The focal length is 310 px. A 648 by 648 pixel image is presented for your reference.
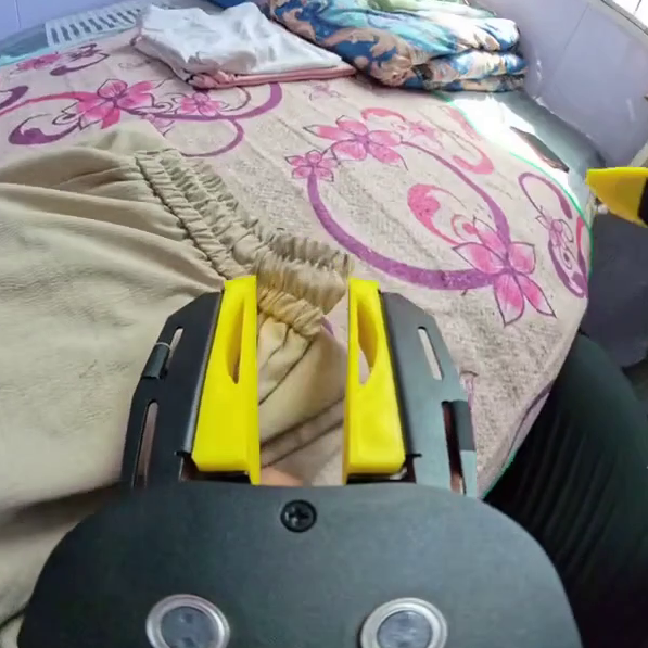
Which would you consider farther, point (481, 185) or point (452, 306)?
point (481, 185)

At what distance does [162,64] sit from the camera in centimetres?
53.1

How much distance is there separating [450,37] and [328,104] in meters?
0.600

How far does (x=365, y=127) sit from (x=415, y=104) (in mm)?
295

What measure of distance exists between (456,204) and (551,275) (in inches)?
9.89

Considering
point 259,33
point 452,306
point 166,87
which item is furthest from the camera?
point 259,33

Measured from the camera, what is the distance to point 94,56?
1.660 feet

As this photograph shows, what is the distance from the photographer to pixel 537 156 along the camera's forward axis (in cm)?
78.3

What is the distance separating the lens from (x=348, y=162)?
0.503 m

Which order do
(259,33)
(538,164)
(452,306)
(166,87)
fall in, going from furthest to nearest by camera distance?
(538,164) > (259,33) > (166,87) > (452,306)

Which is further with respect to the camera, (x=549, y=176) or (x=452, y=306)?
(x=549, y=176)

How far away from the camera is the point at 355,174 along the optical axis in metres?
0.490

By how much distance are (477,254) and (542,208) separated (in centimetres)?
36.9

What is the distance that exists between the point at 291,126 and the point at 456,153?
0.410m

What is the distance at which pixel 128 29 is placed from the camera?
0.634 meters

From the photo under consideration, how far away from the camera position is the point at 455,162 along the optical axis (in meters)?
0.610

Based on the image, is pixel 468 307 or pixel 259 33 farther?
pixel 259 33

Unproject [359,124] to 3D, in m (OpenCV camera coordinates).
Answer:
(0.087, -0.443, 0.587)

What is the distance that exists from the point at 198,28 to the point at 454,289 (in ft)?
3.244

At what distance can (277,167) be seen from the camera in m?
0.453

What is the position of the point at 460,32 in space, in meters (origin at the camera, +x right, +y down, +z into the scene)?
(0.511, -0.993, 0.687)

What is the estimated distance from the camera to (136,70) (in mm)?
503

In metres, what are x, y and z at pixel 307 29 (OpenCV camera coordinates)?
(-0.040, -0.969, 0.709)
